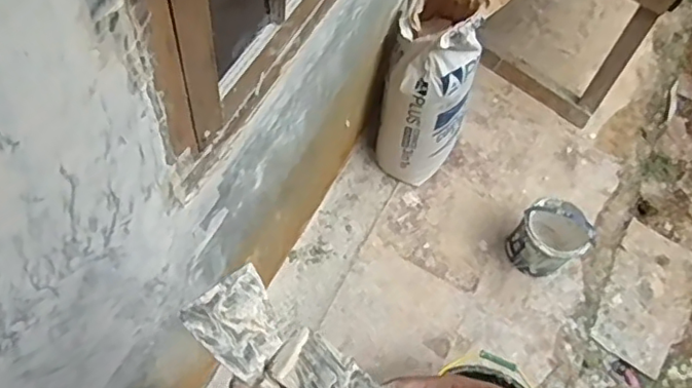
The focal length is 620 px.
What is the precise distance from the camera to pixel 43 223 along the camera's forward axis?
0.499 meters

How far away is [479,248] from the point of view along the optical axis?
165.1cm

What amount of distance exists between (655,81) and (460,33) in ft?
3.368

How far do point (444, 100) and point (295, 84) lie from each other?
55.0 cm

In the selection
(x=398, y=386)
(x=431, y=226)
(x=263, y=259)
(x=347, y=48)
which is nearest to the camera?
(x=398, y=386)

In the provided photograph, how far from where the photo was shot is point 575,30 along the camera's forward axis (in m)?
2.049

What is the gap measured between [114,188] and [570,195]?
58.01 inches

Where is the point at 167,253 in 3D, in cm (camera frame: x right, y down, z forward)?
(-23.4, 7.7, 78.8)

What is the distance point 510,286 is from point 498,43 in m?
0.781

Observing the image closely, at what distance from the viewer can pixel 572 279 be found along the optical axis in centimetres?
163.9

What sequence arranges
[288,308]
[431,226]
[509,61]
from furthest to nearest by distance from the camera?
[509,61], [431,226], [288,308]

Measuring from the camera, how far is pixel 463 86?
1421mm

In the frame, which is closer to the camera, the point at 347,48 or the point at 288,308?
the point at 347,48

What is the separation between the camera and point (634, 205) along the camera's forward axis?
6.204 ft

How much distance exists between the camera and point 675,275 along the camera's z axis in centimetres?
186.6

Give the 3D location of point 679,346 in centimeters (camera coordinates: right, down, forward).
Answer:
(89.5, 41.1, 176.6)

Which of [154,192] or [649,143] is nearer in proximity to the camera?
[154,192]

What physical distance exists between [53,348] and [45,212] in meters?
0.205

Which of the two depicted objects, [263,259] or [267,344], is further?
[263,259]

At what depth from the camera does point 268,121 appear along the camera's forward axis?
0.924m

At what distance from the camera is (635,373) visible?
5.632ft

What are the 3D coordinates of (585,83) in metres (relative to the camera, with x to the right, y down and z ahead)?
(0.740, -0.347, 1.982)

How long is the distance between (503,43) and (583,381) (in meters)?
1.011
